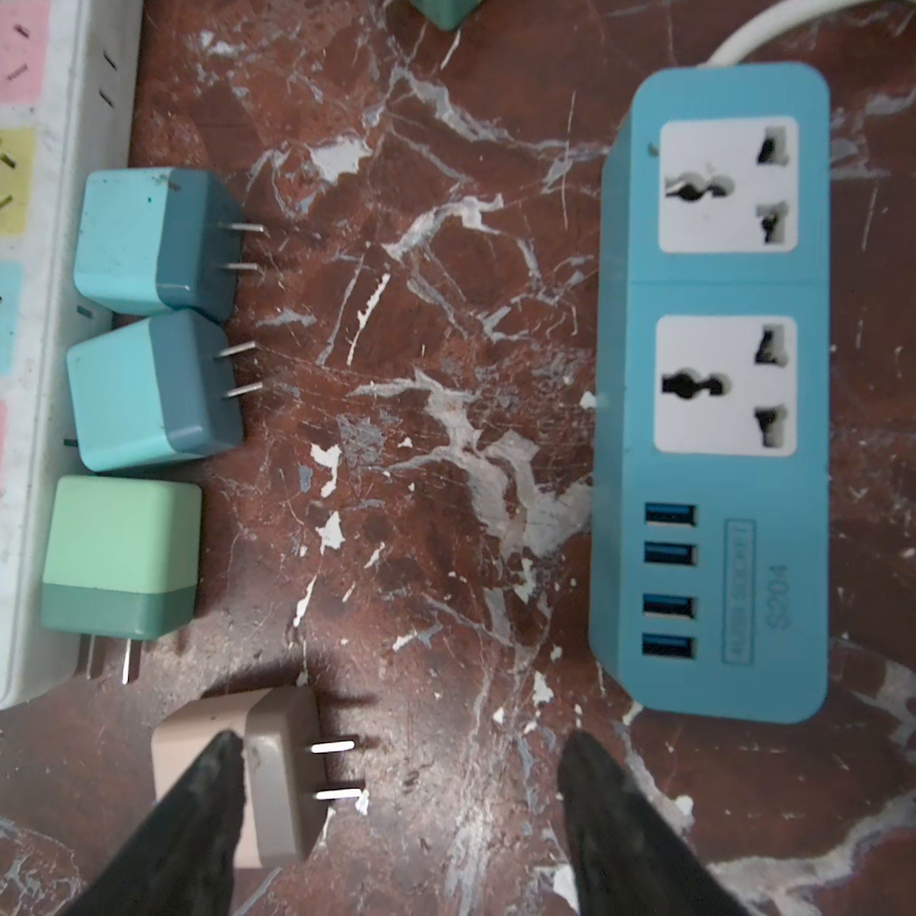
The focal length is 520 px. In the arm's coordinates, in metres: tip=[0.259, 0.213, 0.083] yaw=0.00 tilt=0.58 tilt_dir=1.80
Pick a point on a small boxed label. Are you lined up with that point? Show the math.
Small boxed label: pixel (738, 590)
Where the gripper would land: (435, 652)
Error right in the picture ≈ 0.080 m
Error up in the picture ≈ 0.025 m
Picture right, in the arm's axes = (cos(yaw), sin(yaw)) = (cos(0.00), sin(0.00)) = (1.000, 0.000)
Picture up, in the arm's axes = (-sin(yaw), cos(yaw)) = (0.000, 1.000)
Move = error right × picture right + error up × picture up = 0.080 × (1.000, 0.000) + 0.025 × (0.000, 1.000) = (0.080, 0.025) m
New position = tip + move = (0.259, 0.213) + (0.080, 0.025) = (0.339, 0.238) m
Distance to move = √(0.080² + 0.025²) = 0.084 m
Lined up (within 0.02 m)? 0.084 ≥ 0.02, so no
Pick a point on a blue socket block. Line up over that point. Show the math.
Blue socket block: pixel (709, 294)
Where the gripper would land: (435, 652)
Error right in the picture ≈ 0.075 m
Error up in the picture ≈ 0.097 m
Picture right, in the arm's axes = (cos(yaw), sin(yaw)) = (cos(0.00), sin(0.00)) = (1.000, 0.000)
Picture up, in the arm's axes = (-sin(yaw), cos(yaw)) = (0.000, 1.000)
Move = error right × picture right + error up × picture up = 0.075 × (1.000, 0.000) + 0.097 × (0.000, 1.000) = (0.075, 0.097) m
New position = tip + move = (0.259, 0.213) + (0.075, 0.097) = (0.334, 0.310) m
Distance to move = √(0.075² + 0.097²) = 0.123 m
Lined up already (within 0.02 m)? 0.123 ≥ 0.02, so no
